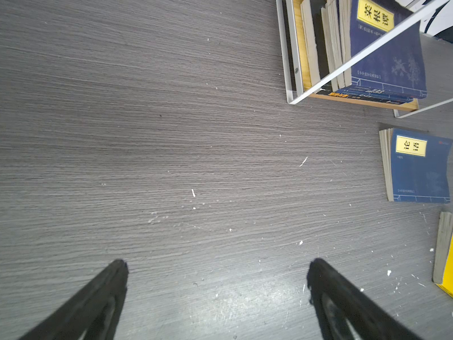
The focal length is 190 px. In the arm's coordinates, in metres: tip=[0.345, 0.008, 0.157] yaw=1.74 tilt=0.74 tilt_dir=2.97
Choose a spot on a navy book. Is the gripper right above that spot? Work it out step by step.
Navy book: pixel (390, 71)
Where the gripper would land: (179, 236)
Gap right in the image: about 0.297 m
Gap up in the image: about 0.219 m
Image right, in the arm's axes = (cos(yaw), sin(yaw)) = (cos(1.74), sin(1.74)) = (-0.168, 0.986)
Image up, in the arm's axes = (-sin(yaw), cos(yaw)) = (-0.986, -0.168)
Move = gap right * image right + gap up * image up = 0.297 * (-0.168, 0.986) + 0.219 * (-0.986, -0.168) = (-0.266, 0.256) m
New position = tip + move = (0.345, 0.008) + (-0.266, 0.256) = (0.079, 0.264) m
Length of the move = sqrt((-0.266)^2 + 0.256^2) = 0.369 m
Lined up (within 0.02 m)? 0.369 >= 0.02, so no
